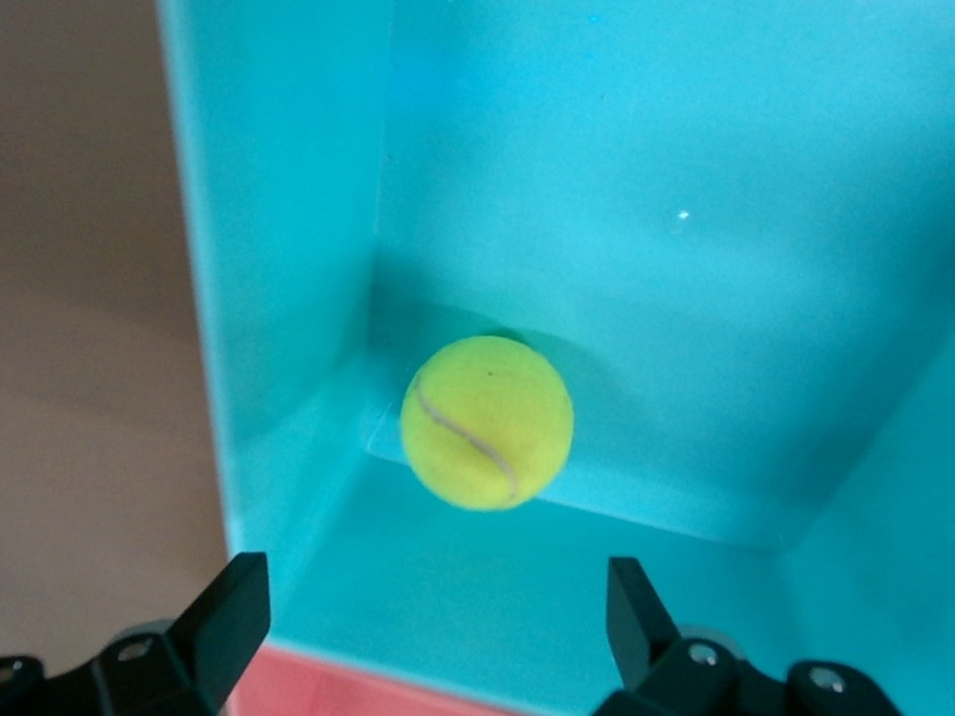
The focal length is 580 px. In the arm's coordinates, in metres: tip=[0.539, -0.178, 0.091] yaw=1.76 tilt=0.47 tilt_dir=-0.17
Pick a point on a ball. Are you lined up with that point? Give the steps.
Ball: pixel (485, 410)
Going straight down, the gripper lands at: (464, 489)
Offset right in the picture ≈ 0.006 m
Offset up in the picture ≈ 0.025 m
Picture right, in the arm's axes = (cos(yaw), sin(yaw)) = (cos(1.76), sin(1.76)) = (-0.188, 0.982)
Picture up, in the arm's axes = (-sin(yaw), cos(yaw)) = (-0.982, -0.188)
Move = offset right × picture right + offset up × picture up = 0.006 × (-0.188, 0.982) + 0.025 × (-0.982, -0.188) = (-0.026, 0.001) m
New position = tip + move = (0.539, -0.178) + (-0.026, 0.001) = (0.513, -0.177) m
Length of the move = √((-0.026)² + 0.001²) = 0.026 m
Lined up (within 0.02 m)? 0.026 ≥ 0.02, so no
